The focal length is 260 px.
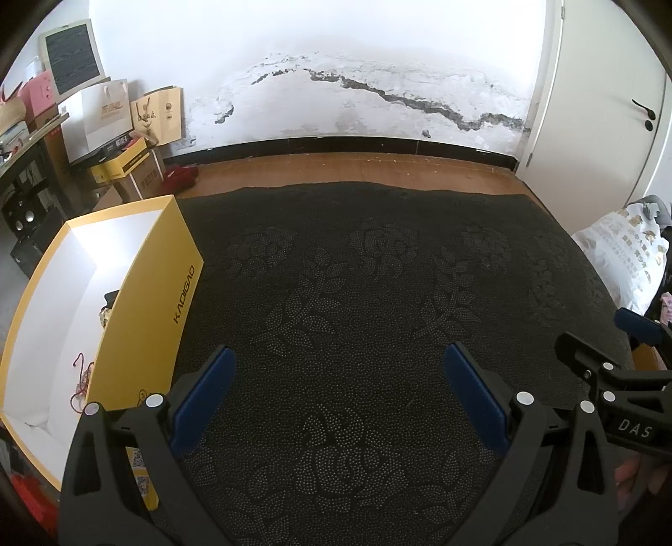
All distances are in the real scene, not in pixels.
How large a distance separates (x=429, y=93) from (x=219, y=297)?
5.146 feet

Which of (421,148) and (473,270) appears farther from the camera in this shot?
(421,148)

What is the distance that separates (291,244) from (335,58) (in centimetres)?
131.5

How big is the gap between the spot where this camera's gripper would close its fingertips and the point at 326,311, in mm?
141

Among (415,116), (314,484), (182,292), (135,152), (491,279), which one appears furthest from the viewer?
(415,116)

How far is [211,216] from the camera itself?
37.6cm

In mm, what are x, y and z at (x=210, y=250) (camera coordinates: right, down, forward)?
(-176, -31, 328)

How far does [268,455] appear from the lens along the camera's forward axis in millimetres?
175

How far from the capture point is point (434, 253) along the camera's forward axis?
1.070ft

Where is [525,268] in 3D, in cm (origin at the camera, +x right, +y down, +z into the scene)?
(28.5, -0.6, 31.2)

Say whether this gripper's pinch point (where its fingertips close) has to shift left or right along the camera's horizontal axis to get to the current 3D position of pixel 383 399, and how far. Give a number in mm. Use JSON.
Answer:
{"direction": "right", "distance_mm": 43}

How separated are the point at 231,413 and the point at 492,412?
21.7 centimetres

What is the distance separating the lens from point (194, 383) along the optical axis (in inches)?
3.06

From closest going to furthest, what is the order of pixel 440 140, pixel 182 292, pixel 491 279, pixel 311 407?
pixel 311 407
pixel 182 292
pixel 491 279
pixel 440 140

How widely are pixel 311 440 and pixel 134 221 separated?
313mm

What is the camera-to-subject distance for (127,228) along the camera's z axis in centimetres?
24.8

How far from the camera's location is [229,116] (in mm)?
1235

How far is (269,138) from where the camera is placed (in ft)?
4.537

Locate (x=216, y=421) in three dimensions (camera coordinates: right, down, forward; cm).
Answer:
(-11.0, 13.8, 19.0)

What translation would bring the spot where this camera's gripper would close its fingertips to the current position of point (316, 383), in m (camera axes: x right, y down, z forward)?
(-0.018, 0.067, 0.090)

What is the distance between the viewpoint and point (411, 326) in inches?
10.20

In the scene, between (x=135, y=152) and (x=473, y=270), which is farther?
(x=135, y=152)

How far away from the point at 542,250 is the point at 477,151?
4.887 feet

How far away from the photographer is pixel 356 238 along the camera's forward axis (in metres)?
0.340

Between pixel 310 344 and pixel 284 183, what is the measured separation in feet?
3.812

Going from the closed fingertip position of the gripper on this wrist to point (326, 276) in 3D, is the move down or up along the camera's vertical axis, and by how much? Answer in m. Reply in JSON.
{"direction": "up", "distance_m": 0.029}

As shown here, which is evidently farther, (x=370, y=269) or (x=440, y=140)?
(x=440, y=140)
